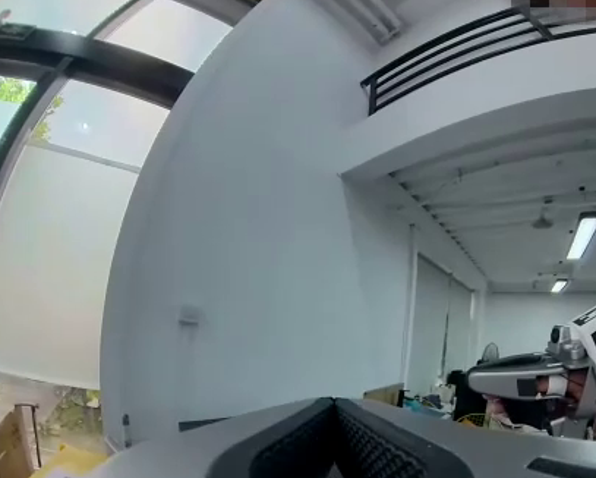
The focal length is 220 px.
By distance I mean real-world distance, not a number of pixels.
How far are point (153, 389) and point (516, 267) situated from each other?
523.4cm

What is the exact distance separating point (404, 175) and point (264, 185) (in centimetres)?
138.1

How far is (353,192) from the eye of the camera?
171.7 centimetres

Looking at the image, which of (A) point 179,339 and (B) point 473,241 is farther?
(B) point 473,241

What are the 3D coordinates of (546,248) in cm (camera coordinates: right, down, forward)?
(355.2, -8.5, 206.6)

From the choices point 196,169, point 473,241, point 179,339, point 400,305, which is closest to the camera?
point 179,339

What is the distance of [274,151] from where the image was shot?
53.15 inches

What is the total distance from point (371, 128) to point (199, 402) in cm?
201.4

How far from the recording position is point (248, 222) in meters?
1.175

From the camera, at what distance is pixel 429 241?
2552 mm

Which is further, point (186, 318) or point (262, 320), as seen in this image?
point (262, 320)

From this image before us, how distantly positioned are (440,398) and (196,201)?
380.5 cm

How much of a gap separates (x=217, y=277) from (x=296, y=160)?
0.861m

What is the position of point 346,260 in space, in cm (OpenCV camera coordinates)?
(33.9, 14.5, 154.9)

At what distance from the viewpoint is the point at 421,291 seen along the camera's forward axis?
8.379 ft

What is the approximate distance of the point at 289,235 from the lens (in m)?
1.304

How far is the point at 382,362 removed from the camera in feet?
5.350

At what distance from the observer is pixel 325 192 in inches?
60.64

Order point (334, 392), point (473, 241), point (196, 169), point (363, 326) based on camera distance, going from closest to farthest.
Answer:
point (196, 169), point (334, 392), point (363, 326), point (473, 241)

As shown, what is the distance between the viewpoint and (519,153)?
1204 millimetres

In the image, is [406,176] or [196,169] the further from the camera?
[406,176]

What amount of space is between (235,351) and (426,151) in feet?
5.252

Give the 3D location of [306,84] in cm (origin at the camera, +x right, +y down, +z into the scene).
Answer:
(2.8, -119.4, 162.7)
